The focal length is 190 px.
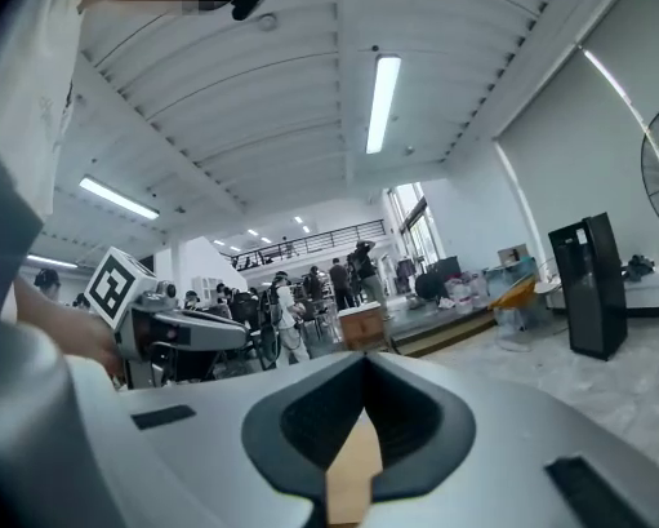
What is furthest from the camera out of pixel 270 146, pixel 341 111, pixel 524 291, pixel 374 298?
pixel 374 298

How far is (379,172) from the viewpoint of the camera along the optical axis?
11.446ft

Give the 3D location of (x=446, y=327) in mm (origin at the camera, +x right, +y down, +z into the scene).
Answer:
(1896, 1080, 2730)

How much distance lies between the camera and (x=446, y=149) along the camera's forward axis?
2941 mm

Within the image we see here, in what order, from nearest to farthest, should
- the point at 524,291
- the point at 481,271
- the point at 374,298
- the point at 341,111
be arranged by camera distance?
1. the point at 524,291
2. the point at 341,111
3. the point at 481,271
4. the point at 374,298

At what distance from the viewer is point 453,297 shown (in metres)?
3.249

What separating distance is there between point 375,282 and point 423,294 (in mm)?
1096

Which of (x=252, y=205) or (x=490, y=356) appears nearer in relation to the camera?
(x=490, y=356)

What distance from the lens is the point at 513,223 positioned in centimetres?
215.4

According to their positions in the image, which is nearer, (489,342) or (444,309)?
(489,342)

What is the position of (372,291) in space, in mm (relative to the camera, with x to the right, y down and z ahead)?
(959, 626, 4270)

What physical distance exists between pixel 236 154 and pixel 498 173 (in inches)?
155.55

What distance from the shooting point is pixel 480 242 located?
312.0 cm

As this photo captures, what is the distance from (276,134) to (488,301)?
4.348 meters

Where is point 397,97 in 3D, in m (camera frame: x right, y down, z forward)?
(0.772, -2.017, 1.735)

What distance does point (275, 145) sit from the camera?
228.0cm

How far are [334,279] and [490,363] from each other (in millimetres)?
3950

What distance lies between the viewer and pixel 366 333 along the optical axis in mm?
2888

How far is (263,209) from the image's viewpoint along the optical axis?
369.6 centimetres

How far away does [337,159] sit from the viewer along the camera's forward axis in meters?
2.889

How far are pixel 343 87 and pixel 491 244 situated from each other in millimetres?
3514

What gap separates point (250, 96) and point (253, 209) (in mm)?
2408
